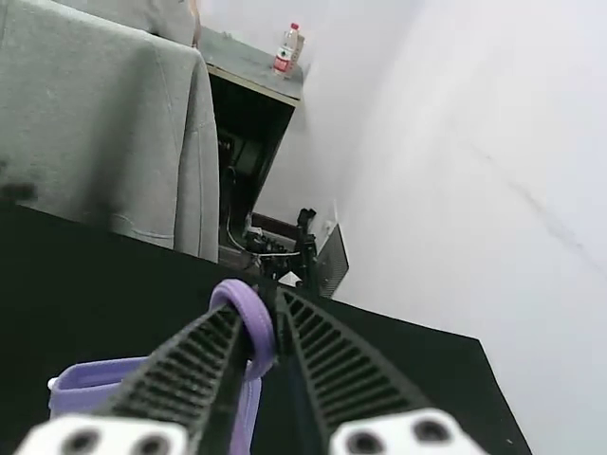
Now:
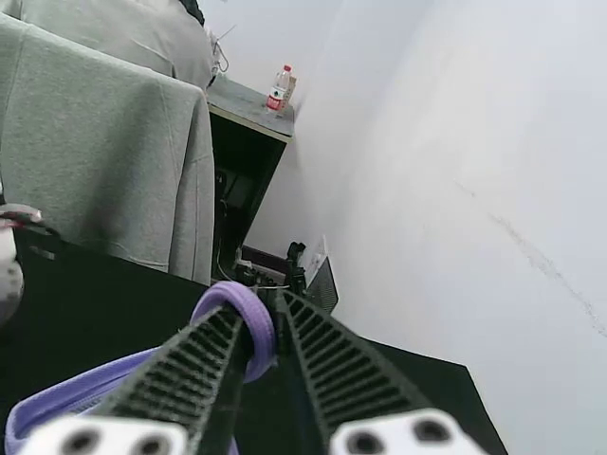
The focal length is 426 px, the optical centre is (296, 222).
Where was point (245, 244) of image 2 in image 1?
[254, 211]
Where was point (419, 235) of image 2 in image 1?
[432, 202]
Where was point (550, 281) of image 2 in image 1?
[570, 252]
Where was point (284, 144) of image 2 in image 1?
[292, 108]
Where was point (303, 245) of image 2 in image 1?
[313, 212]
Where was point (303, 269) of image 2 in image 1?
[313, 236]
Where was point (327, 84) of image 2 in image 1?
[337, 42]
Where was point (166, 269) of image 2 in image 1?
[171, 242]
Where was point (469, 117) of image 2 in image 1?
[488, 75]
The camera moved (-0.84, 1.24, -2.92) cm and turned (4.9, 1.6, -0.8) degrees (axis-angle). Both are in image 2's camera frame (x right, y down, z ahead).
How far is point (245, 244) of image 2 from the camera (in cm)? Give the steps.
Same point in image 1: (254, 211)
Lens distortion: small
Corrected for the turn = (254, 211) rotated by (-4.9, -1.6, 0.8) degrees = (242, 247)
Parallax in x = 242 - 245 = -3 px, too small to triangulate
Depth ≈ 212.6 cm
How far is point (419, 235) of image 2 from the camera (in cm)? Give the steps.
Same point in image 1: (432, 202)
Lens distortion: small
Corrected for the turn = (432, 202) rotated by (-4.9, -1.6, 0.8) degrees = (419, 240)
Parallax in y = 240 - 235 = 5 px, too small to triangulate
Depth ≈ 109.4 cm
